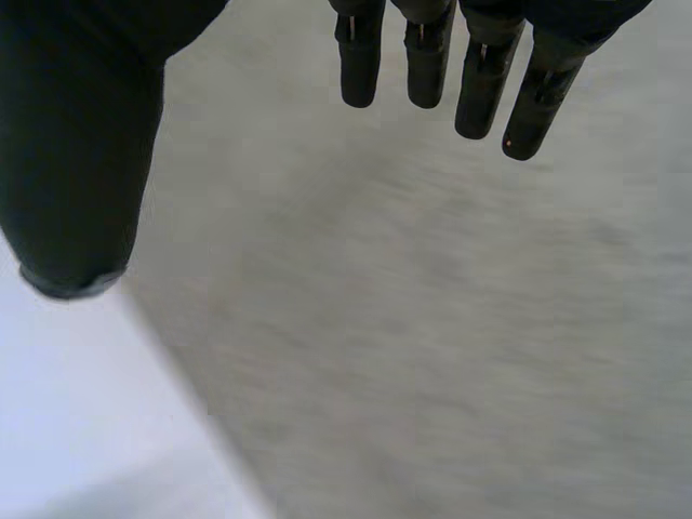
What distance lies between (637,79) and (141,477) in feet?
2.457

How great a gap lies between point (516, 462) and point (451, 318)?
18.6 centimetres

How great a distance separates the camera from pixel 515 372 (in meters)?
0.524

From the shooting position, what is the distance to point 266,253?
2.032ft

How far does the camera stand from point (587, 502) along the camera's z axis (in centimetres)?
48.6

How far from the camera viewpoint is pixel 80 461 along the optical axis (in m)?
0.383

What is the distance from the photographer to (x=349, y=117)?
626 mm

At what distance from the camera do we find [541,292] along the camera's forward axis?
20.94 inches

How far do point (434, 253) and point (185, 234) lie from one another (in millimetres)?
374

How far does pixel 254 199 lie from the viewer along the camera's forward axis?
2.091 feet

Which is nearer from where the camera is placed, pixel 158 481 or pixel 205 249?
pixel 158 481

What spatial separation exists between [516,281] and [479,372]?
0.124 meters

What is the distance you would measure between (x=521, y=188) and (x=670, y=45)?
26.2 centimetres

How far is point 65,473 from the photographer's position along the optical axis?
1.188ft

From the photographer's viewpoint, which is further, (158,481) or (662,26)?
(662,26)

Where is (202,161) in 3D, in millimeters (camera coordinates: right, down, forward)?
(-219, -148, 667)

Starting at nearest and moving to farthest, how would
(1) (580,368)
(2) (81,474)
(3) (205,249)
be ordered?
(2) (81,474)
(1) (580,368)
(3) (205,249)

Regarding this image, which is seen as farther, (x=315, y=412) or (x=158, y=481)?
(x=315, y=412)

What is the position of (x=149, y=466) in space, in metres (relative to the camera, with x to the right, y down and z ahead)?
(-0.203, 0.222, 0.445)

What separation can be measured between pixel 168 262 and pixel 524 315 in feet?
1.686

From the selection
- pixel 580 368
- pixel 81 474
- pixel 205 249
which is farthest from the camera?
pixel 205 249

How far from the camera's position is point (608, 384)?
1.641ft

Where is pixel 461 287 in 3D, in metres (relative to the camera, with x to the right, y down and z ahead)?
(0.154, 0.040, 0.554)
